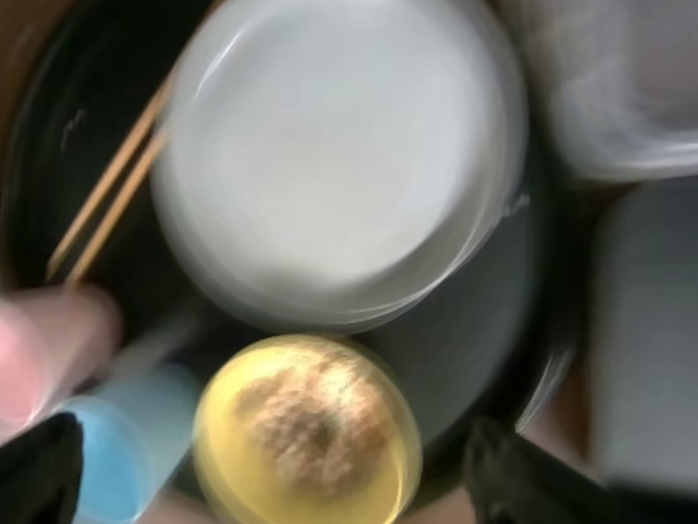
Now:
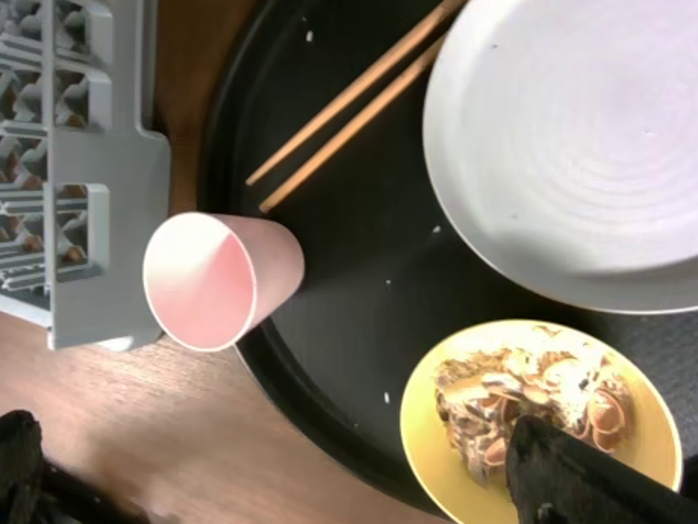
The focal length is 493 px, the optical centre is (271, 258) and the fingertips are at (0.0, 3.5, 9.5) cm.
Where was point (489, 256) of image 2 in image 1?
[249, 298]
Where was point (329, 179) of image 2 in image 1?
[119, 242]
